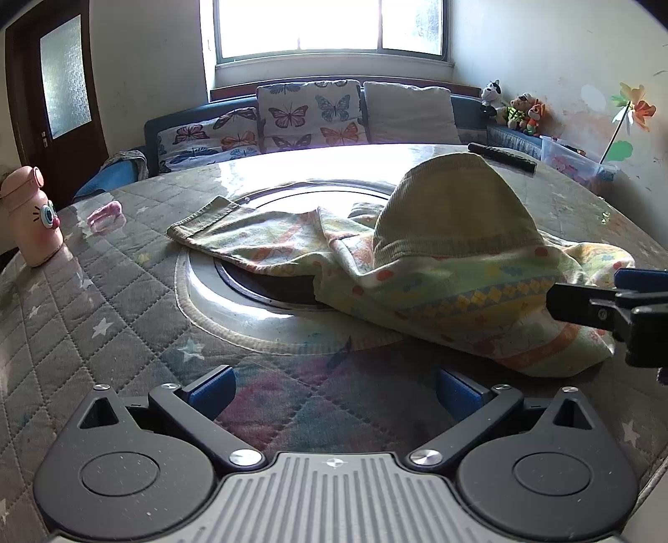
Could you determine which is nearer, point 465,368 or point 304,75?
point 465,368

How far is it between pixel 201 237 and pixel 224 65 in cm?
234.1

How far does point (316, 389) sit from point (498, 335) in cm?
11.1

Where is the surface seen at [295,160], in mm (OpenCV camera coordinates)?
(-74, -236, 513)

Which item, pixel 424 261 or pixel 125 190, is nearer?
pixel 424 261

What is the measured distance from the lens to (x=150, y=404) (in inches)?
3.19

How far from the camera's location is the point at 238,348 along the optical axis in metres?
0.201

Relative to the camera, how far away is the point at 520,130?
155.4 centimetres

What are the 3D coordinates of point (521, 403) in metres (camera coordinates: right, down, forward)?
(0.059, 0.035, 0.082)

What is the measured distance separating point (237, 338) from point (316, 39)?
2.730 m

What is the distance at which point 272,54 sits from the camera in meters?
1.904

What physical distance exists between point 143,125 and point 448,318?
2.112m

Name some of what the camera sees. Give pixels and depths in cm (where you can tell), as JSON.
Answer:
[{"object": "quilted table", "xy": [104, 317], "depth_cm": 22.2}, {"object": "pink bottle", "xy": [31, 217]}]

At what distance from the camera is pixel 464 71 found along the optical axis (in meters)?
1.998

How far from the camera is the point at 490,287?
0.529 feet

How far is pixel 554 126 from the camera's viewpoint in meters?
1.354

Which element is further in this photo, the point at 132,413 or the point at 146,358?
the point at 146,358

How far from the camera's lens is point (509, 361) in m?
0.164
